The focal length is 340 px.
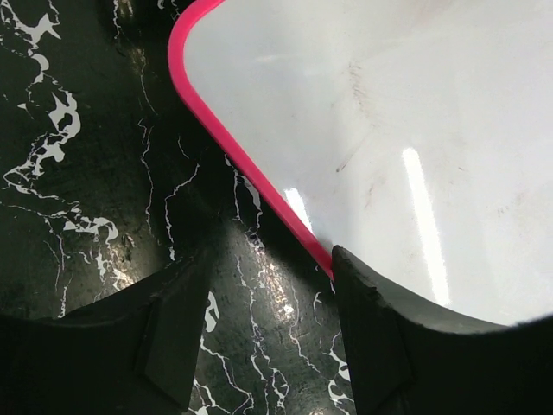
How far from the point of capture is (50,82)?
0.199 meters

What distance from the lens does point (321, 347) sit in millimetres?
269

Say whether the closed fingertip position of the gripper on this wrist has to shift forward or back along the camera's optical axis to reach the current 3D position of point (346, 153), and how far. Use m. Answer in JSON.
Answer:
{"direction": "forward", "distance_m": 0.020}

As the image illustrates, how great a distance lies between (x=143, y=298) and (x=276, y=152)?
0.306ft

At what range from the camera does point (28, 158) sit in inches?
7.82

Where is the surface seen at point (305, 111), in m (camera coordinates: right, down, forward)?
(0.013, -0.047, 0.159)

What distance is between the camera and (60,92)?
20.1 cm

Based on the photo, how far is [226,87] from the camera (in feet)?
0.474

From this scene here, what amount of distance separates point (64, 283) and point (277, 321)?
147 mm

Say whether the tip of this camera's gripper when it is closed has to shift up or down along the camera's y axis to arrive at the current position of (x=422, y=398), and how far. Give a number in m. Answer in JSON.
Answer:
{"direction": "down", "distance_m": 0.018}

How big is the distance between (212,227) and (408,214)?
0.128m

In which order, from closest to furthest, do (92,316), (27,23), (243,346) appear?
1. (92,316)
2. (27,23)
3. (243,346)

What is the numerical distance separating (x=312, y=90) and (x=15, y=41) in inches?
6.92

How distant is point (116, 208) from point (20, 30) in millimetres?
114

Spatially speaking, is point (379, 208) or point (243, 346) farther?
point (243, 346)

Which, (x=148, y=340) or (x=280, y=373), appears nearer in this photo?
(x=148, y=340)

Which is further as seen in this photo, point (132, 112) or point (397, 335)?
point (132, 112)

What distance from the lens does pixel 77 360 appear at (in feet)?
0.168

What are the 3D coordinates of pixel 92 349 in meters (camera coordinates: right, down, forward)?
(-0.029, 0.022, 0.052)

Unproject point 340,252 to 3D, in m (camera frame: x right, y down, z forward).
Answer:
(0.026, 0.017, 0.141)

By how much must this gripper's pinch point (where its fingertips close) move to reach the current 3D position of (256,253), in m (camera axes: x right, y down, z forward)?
(-0.014, 0.012, 0.097)

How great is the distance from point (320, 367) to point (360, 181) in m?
0.171

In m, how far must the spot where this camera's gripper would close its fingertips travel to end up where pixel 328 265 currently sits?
0.030

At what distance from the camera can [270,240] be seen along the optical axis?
0.816 feet

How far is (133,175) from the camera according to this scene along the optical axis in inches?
8.55

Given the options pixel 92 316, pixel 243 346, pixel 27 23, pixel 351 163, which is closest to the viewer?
pixel 92 316

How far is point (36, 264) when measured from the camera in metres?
0.204
